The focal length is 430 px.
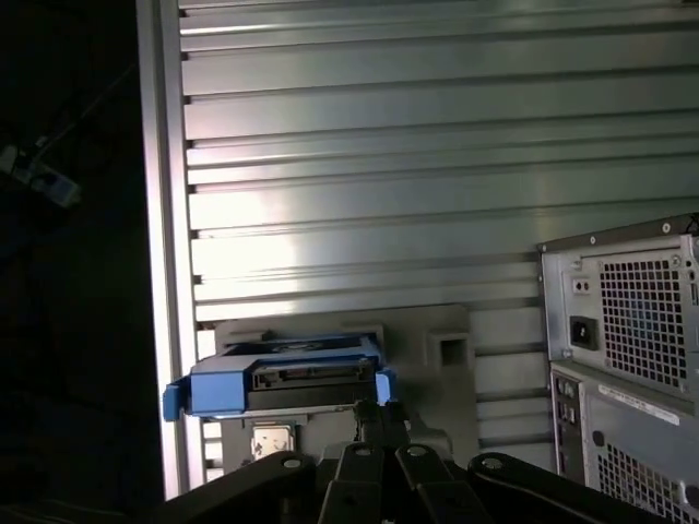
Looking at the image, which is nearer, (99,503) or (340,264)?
(340,264)

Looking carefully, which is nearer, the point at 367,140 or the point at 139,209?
the point at 367,140

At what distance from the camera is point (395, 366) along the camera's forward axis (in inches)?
14.40

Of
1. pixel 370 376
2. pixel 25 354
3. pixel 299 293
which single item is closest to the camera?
pixel 370 376

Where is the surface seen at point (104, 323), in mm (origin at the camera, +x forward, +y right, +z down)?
(1142, -653, 150)

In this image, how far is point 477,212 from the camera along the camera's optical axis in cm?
37.7

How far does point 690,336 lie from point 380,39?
32.2 cm

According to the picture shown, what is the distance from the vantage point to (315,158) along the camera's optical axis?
1.232ft

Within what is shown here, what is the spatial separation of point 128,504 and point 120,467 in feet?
0.338

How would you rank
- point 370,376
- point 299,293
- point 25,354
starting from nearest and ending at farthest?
point 370,376, point 299,293, point 25,354

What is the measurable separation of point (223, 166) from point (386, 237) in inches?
6.05

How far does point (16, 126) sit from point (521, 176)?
1.340 meters

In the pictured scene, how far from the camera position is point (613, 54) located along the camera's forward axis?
0.384m

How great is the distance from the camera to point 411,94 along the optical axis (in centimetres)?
37.9

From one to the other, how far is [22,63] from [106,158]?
1.143 feet

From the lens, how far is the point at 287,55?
378 millimetres

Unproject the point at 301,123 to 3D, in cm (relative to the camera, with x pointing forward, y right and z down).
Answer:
(37.6, -4.1, -12.5)

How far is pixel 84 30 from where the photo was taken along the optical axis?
1178mm

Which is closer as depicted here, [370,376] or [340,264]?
[370,376]

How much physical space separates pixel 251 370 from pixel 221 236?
0.178 metres

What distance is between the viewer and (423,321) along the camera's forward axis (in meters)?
0.368

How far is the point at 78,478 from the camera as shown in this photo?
3.719ft

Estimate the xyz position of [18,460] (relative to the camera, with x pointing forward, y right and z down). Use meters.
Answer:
(1.126, -0.873, 0.508)
